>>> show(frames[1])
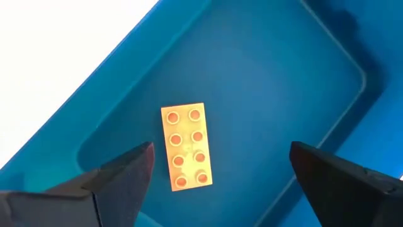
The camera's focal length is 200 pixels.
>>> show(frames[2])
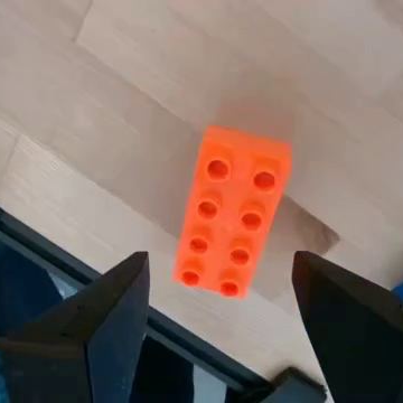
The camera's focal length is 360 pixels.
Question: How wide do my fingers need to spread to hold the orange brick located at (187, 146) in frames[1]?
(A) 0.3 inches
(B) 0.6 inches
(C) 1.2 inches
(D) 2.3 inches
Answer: C

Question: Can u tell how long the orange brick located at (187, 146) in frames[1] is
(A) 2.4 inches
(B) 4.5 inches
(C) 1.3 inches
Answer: A

